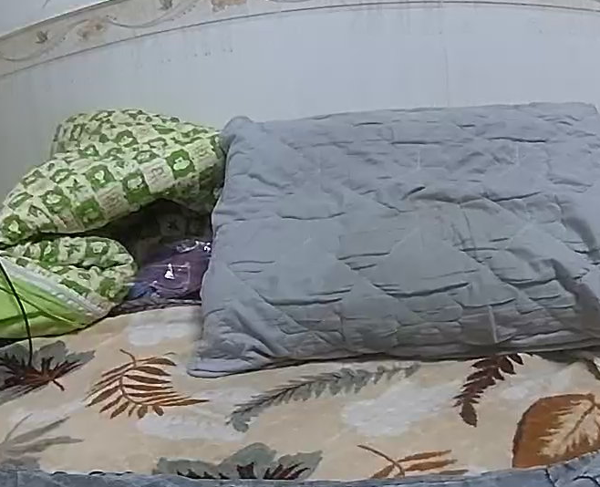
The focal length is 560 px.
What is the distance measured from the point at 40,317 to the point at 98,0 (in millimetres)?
717

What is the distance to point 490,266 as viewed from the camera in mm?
593

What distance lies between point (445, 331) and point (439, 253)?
0.290 ft

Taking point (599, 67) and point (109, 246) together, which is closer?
point (109, 246)

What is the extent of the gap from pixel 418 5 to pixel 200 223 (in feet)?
1.86

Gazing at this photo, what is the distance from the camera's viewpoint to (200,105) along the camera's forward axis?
107.8cm

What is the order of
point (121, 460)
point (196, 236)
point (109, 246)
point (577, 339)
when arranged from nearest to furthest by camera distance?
point (121, 460)
point (577, 339)
point (109, 246)
point (196, 236)

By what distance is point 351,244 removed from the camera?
653 mm

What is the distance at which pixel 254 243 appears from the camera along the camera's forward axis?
0.70 meters

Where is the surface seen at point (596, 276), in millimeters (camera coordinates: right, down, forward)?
(325, 25, 556)

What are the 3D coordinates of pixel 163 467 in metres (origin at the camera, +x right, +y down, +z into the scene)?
(-0.126, 0.200, 0.471)

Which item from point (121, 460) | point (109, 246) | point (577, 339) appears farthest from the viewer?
point (109, 246)

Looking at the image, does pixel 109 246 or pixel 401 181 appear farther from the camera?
pixel 109 246

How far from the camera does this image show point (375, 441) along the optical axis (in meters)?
0.49

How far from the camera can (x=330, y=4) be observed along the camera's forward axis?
39.24 inches

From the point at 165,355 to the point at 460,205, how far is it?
0.41 m

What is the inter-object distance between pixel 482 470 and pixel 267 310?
307mm

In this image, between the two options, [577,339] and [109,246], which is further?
[109,246]

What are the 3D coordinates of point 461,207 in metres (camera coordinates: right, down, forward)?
(0.192, -0.047, 0.654)

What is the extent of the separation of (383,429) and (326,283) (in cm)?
18.5

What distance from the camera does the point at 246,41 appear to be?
1.03 m

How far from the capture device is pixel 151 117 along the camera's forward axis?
1004 millimetres

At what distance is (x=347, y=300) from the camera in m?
0.62
